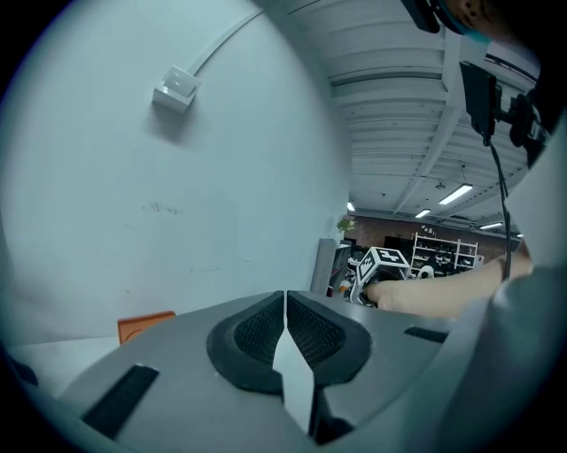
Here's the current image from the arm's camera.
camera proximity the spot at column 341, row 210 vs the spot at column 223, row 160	spot at column 223, row 160
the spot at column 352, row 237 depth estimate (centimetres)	568.9
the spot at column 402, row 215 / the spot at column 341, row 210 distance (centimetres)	489.5
